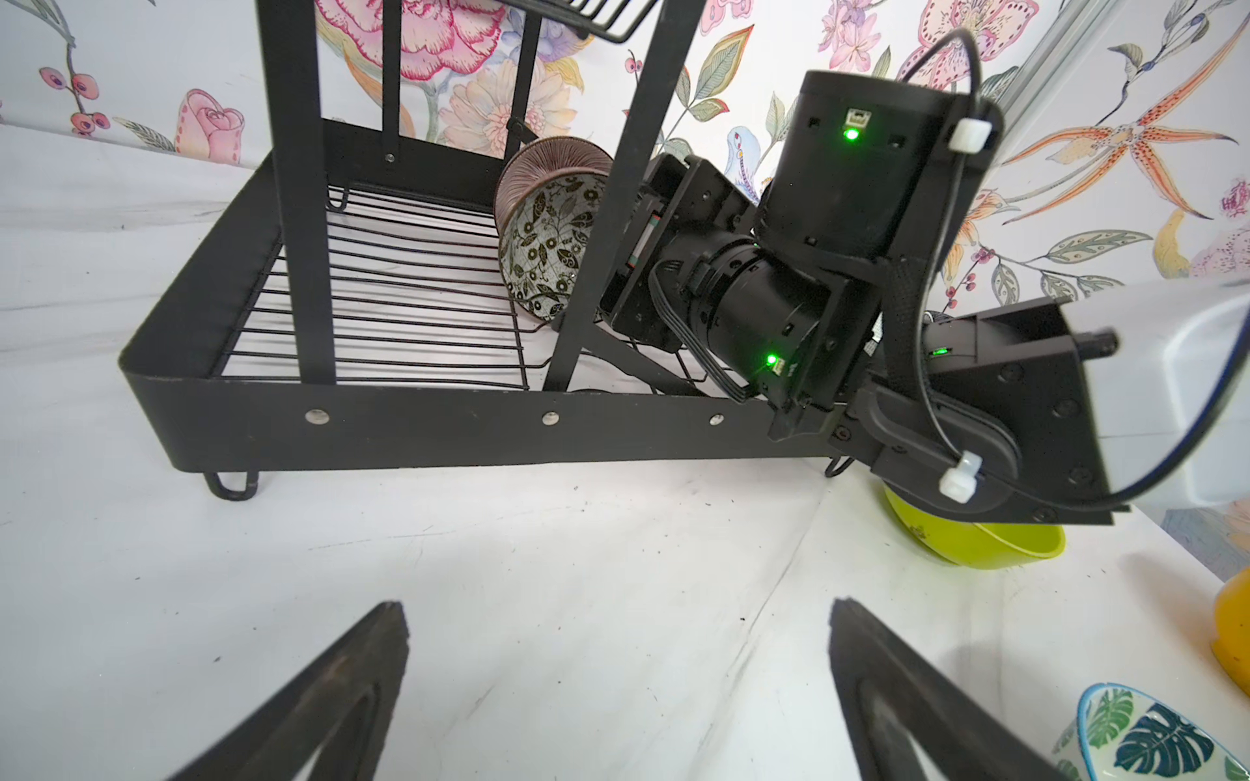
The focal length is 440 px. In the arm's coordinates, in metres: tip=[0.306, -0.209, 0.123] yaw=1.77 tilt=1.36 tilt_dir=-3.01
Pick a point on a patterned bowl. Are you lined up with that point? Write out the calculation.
Patterned bowl: at (544, 234)
Where the gripper would land if lowered vertically: (521, 770)
Error right in the image ≈ -0.040 m, after correcting for the viewing angle (in raw pixels, the point is right of the landing spot)
Error up in the image ≈ 0.268 m
Image right, in the arm's axes = (cos(yaw), sin(yaw)) = (cos(1.77), sin(1.77)) = (-0.198, 0.980)
Image up, in the arm's axes = (-sin(yaw), cos(yaw)) = (-0.980, -0.198)
Move = error right × image right + error up × image up = -0.040 × (-0.198, 0.980) + 0.268 × (-0.980, -0.198) = (-0.255, -0.092) m
Goal = tip + move = (0.306, -0.209) + (-0.255, -0.092) = (0.051, -0.301) m
Length of the move = √((-0.255)² + (-0.092)²) = 0.271 m
Lined up (within 0.02 m)? 0.271 ≥ 0.02, so no
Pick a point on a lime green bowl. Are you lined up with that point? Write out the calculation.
Lime green bowl: at (983, 546)
Where the gripper would land if lowered vertically: (521, 770)
Error right in the image ≈ 0.263 m
Error up in the image ≈ 0.107 m
Image right, in the arm's axes = (cos(yaw), sin(yaw)) = (cos(1.77), sin(1.77)) = (-0.198, 0.980)
Image up, in the arm's axes = (-sin(yaw), cos(yaw)) = (-0.980, -0.198)
Move = error right × image right + error up × image up = 0.263 × (-0.198, 0.980) + 0.107 × (-0.980, -0.198) = (-0.157, 0.237) m
Goal = tip + move = (0.306, -0.209) + (-0.157, 0.237) = (0.149, 0.028) m
Length of the move = √((-0.157)² + 0.237²) = 0.284 m
Lined up (within 0.02 m)? 0.284 ≥ 0.02, so no
